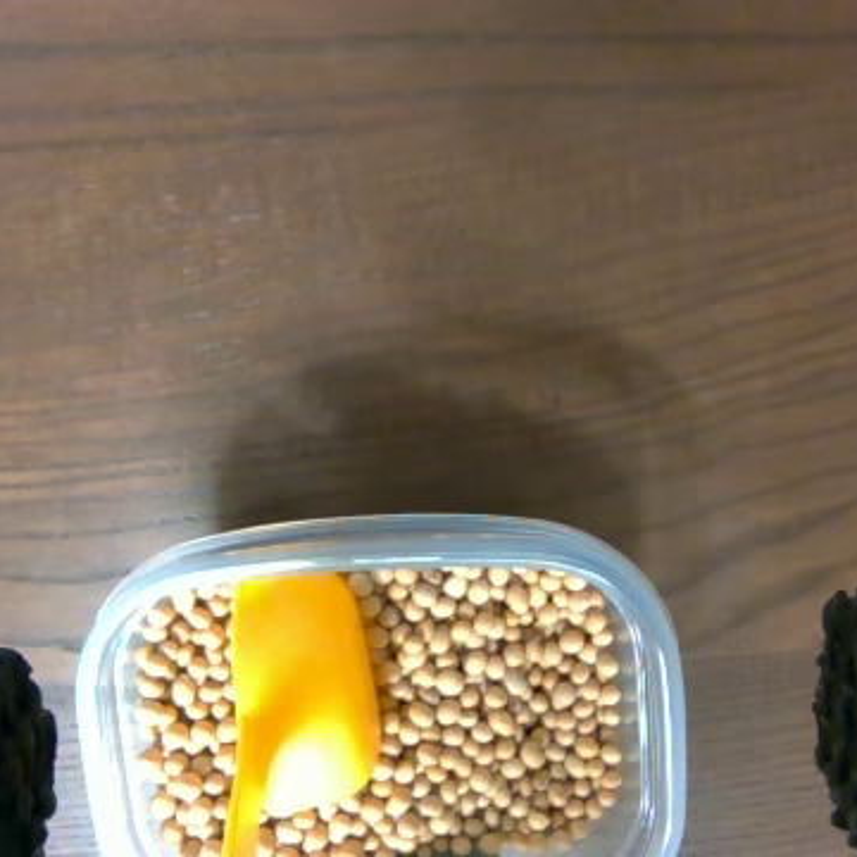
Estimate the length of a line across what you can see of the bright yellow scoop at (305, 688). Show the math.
Real size ≈ 5.8 cm
Endpoints: (301, 810), (309, 577)
Size in pixels = √((309 - 301)² + (810 - 577)²) = 233 px
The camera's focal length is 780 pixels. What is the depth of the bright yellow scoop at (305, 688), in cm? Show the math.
Distance = focal length × real size / size in pixels = 780 × 5.8 / 233 = 19.4 cm
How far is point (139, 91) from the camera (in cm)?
25.3
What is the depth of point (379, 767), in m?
0.221
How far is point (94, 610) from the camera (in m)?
0.279
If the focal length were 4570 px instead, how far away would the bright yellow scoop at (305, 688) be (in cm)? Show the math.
Distance = focal length × real size / size in pixels = 4570 × 5.8 / 233 = 113.8 cm
